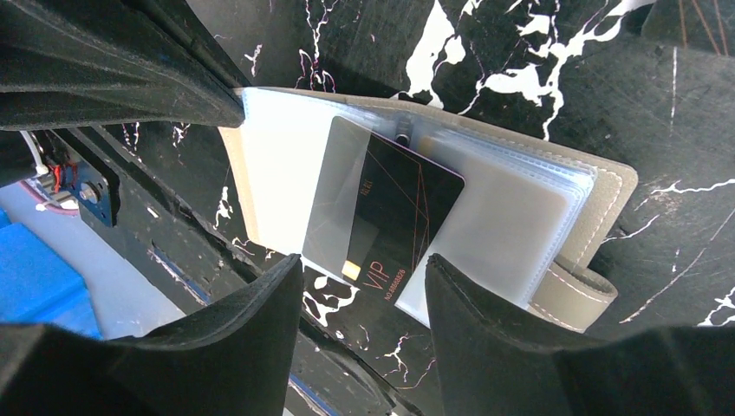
Input: How long would a straight line from the card holder at <598, 217> to the black credit card at <399, 217> be, in centimetres? Number only.
Output: 7.0
Input: Checking: how far is the card holder at <598, 217> from my camera right now, in centimetres? Number only.
Output: 12.4
Input: How far is the black credit card at <399, 217> from me, looking through this camera, in centimetres? Number only.
Output: 15.3
Input: How far away from the viewer does the spot at pixel <648, 168> sit, in centimetres? Number only.
Output: 11.3
Input: What's the depth to the spot at pixel <172, 169>, in centimetres? Number only.
Output: 24.8
Input: How far is the spot at pixel <287, 230> from where the picture was taken, in centimetres? Number only.
Output: 18.8
Input: camera to the spot at pixel <423, 308> distance pls
I need it in centimetres. Number only.
Output: 17.9
Input: Tell me the distance between the spot at pixel <247, 206> and the spot at pixel <648, 168>. I need it in centimetres. Number only.
Output: 16.9
